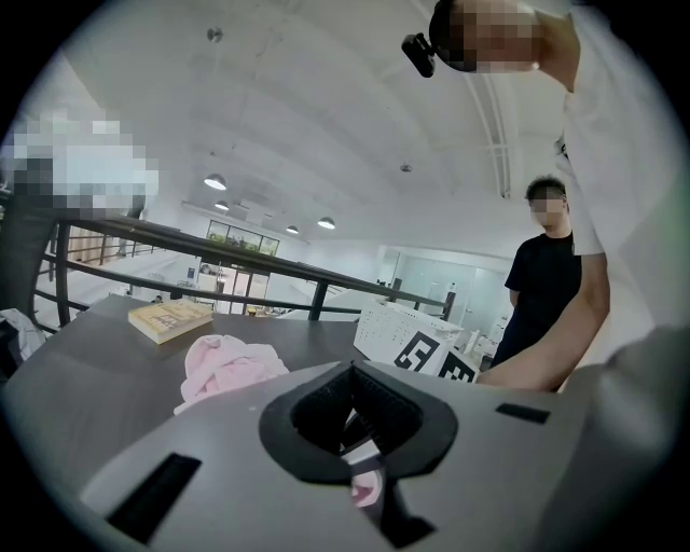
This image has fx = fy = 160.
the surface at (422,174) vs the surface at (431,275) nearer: surface at (422,174)
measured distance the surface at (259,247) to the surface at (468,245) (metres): 7.10
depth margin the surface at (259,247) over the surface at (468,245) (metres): 3.56
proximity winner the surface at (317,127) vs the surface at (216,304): surface at (317,127)
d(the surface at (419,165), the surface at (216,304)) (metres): 8.34
